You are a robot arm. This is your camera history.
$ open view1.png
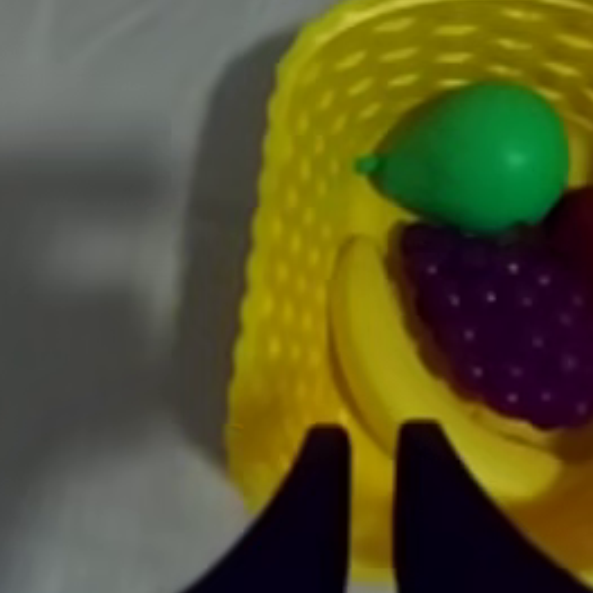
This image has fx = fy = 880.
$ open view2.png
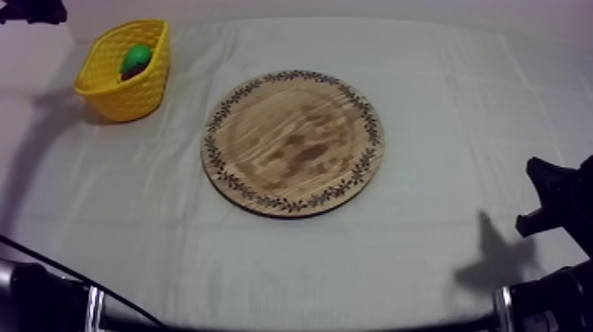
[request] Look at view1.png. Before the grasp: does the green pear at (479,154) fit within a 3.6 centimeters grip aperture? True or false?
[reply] false
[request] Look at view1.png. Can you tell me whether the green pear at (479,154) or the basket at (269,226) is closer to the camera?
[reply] the basket
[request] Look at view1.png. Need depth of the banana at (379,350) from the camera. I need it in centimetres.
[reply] roughly 38.0 centimeters
